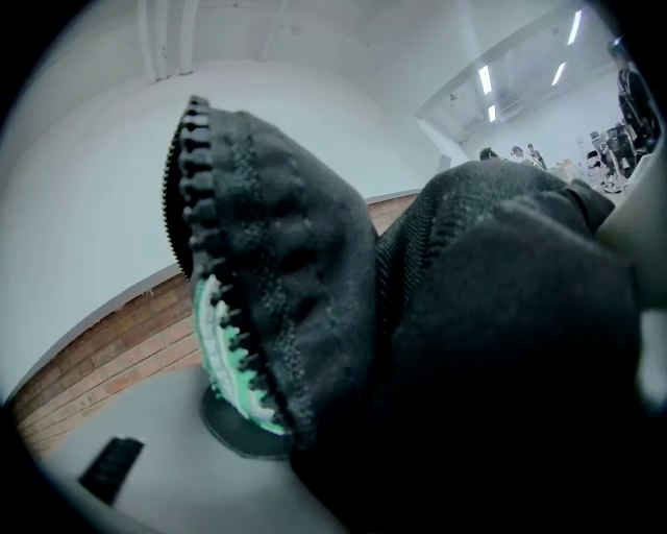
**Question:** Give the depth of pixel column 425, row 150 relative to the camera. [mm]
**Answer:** I'd say 1062 mm.

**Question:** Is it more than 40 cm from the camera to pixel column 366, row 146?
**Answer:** yep

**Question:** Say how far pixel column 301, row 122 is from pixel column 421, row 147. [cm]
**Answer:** It comes to 106.1 cm.

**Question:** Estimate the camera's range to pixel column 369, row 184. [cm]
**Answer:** About 74.4 cm from the camera.

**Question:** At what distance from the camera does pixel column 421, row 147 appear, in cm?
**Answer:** About 106.7 cm.

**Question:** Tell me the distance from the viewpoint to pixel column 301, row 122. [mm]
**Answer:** About 626 mm.

